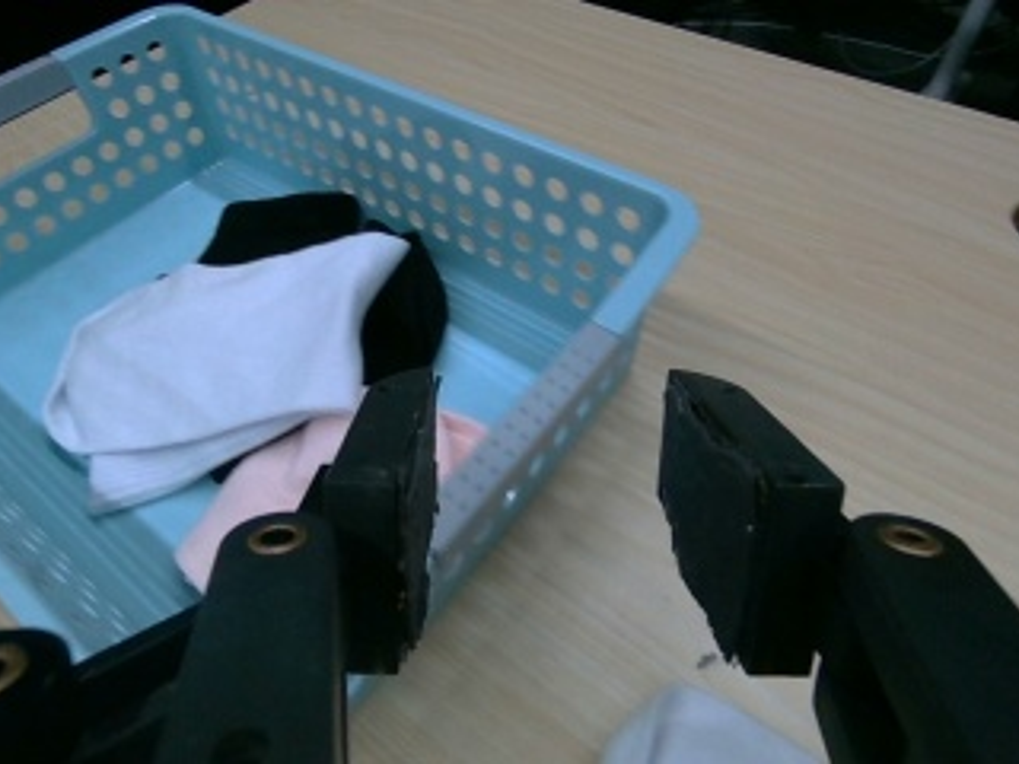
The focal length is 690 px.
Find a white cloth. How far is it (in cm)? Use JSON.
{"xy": [214, 358], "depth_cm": 25.4}
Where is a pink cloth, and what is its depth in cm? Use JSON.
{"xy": [269, 485], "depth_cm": 24.1}
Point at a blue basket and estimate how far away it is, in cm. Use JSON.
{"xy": [230, 119], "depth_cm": 36.7}
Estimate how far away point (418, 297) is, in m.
0.288
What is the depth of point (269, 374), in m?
0.245
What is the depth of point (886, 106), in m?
0.400
